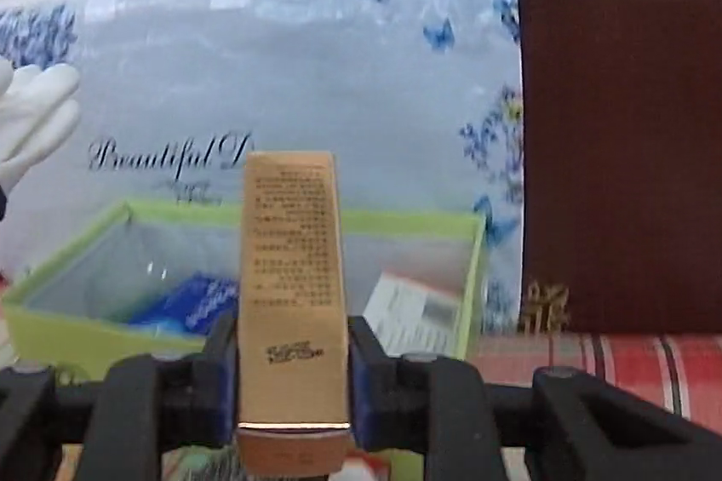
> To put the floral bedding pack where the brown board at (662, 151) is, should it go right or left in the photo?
Right.
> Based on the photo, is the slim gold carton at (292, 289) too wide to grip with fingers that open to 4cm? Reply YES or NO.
NO.
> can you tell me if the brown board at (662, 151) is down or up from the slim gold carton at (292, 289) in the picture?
Up.
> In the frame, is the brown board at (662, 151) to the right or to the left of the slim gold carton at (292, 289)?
Right.
